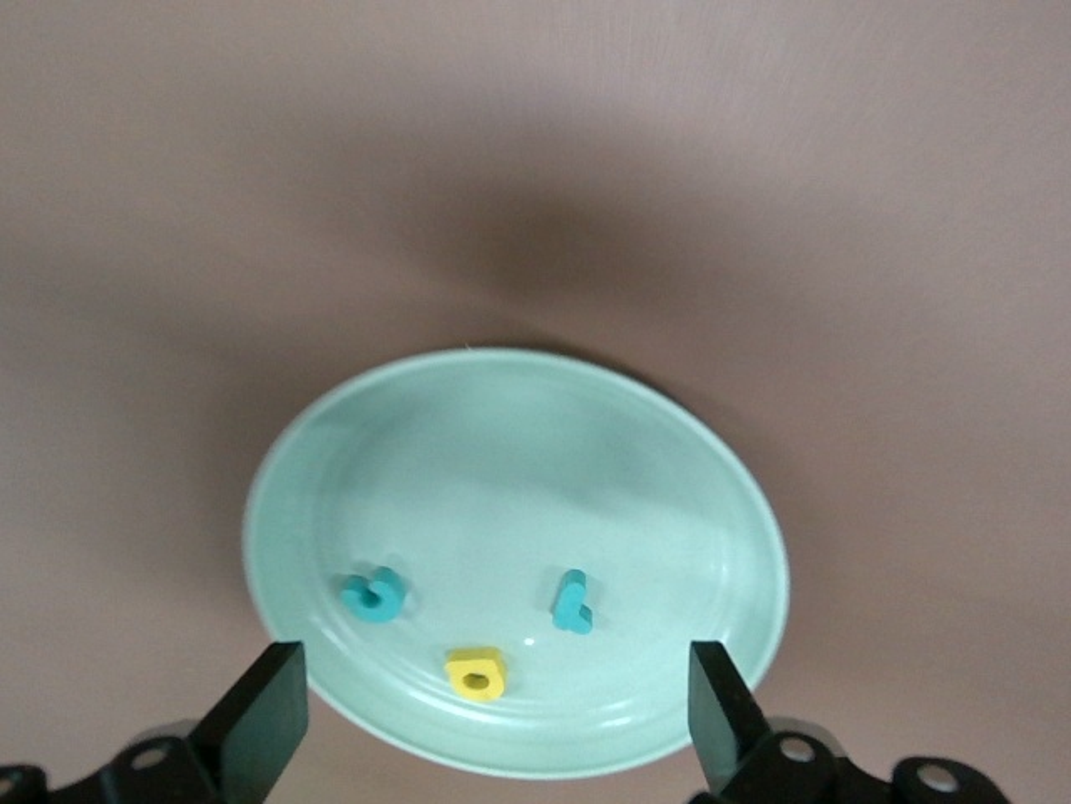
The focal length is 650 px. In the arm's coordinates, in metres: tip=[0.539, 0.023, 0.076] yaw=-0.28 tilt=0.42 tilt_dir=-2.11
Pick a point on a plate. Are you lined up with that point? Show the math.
Plate: pixel (489, 476)
Going straight down, the gripper lands at: (537, 471)
Gap right in the picture ≈ -0.018 m
Gap up in the picture ≈ -0.003 m
Picture right, in the arm's axes = (cos(yaw), sin(yaw)) = (cos(-0.28), sin(-0.28)) = (0.961, -0.276)
Picture up, in the arm's axes = (-sin(yaw), cos(yaw)) = (0.276, 0.961)
Move = gap right * picture right + gap up * picture up = -0.018 * (0.961, -0.276) + (-0.003) * (0.276, 0.961) = (-0.018, 0.002) m
Goal = tip + move = (0.539, 0.023) + (-0.018, 0.002) = (0.521, 0.025) m
Length of the move = sqrt((-0.018)^2 + 0.002^2) = 0.018 m
Lined up (within 0.02 m)? 0.018 < 0.02, so yes
